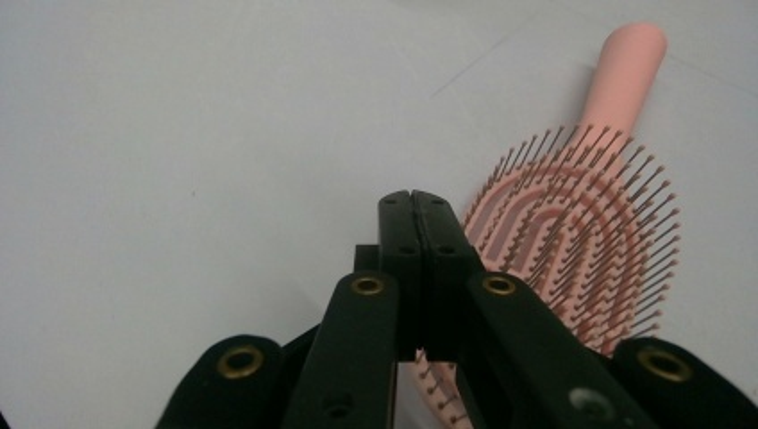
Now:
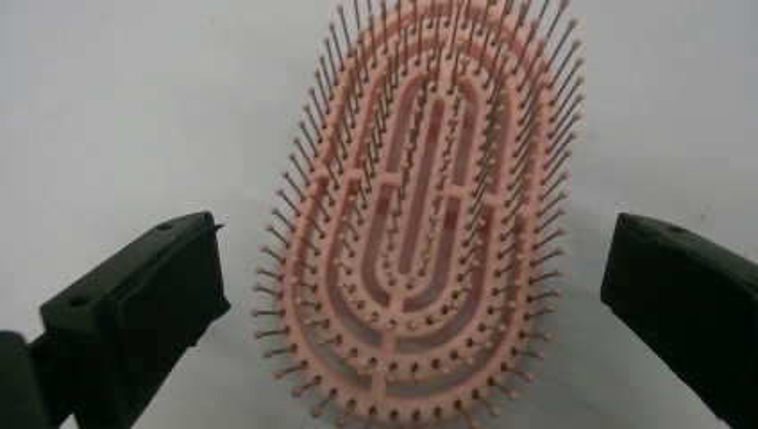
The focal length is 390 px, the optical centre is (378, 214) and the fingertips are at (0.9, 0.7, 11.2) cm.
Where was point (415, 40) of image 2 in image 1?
[549, 185]
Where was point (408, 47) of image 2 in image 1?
[542, 189]
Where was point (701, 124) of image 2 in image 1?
out of view
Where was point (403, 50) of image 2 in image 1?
[538, 191]
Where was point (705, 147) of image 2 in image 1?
out of view
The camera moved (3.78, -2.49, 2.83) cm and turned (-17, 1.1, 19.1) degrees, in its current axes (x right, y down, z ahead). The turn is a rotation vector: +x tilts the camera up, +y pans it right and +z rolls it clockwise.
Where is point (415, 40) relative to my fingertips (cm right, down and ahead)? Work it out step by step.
In image 1: (549, 185)
Lens distortion: small
Corrected for the turn = (549, 185) rotated by (17, -1.1, -19.1) degrees = (515, 5)
Parallax in x = 515 - 415 = 100 px
Pixels from centre = 515 - 378 = 137 px
Depth = (focal length * move right - pixels from centre * move ahead) / parallax = (390 * 3.78 - 137 * 2.83) / 100 = (1474.2 - 387.71) / 100 = 1086.49 / 100 = 10.9 cm
Right of the camera = (x - centre x) * depth / focal length = (415 - 378) * 10.9 / 390 = 1.0 cm
Down from the camera = (y - centre y) * depth / focal length = (40 - 214) * 10.9 / 390 = -4.9 cm
Offset = (right, down, depth) - fingertips = (1.0, -4.9, 10.9) - (0.9, 0.7, 11.2) = (0.1, -5.6, -0.3) cm
Between the fingers? no
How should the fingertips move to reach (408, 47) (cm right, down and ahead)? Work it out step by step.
In image 1: (542, 189)
Lens distortion: small
Corrected for the turn = (542, 189) rotated by (17, -1.1, -19.1) degrees = (509, 12)
Parallax in x = 509 - 408 = 101 px
Pixels from centre = 509 - 378 = 131 px
Depth = (focal length * move right - pixels from centre * move ahead) / parallax = (390 * 3.78 - 131 * 2.83) / 101 = (1474.2 - 370.73) / 101 = 1103.47 / 101 = 10.9 cm
Right of the camera = (x - centre x) * depth / focal length = (408 - 378) * 10.9 / 390 = 0.8 cm
Down from the camera = (y - centre y) * depth / focal length = (47 - 214) * 10.9 / 390 = -4.7 cm
Offset = (right, down, depth) - fingertips = (0.8, -4.7, 10.9) - (0.9, 0.7, 11.2) = (-0.1, -5.4, -0.3) cm
Between the fingers? no
